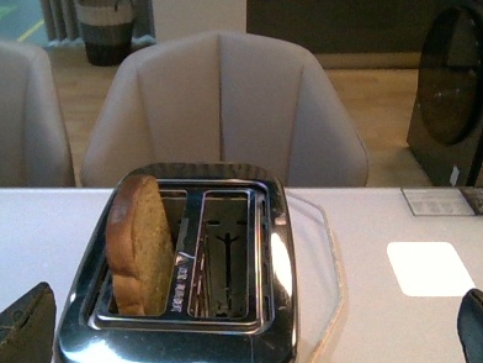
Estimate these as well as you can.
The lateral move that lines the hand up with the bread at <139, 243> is six centimetres to the left.
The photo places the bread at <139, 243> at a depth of thirty-three centimetres.
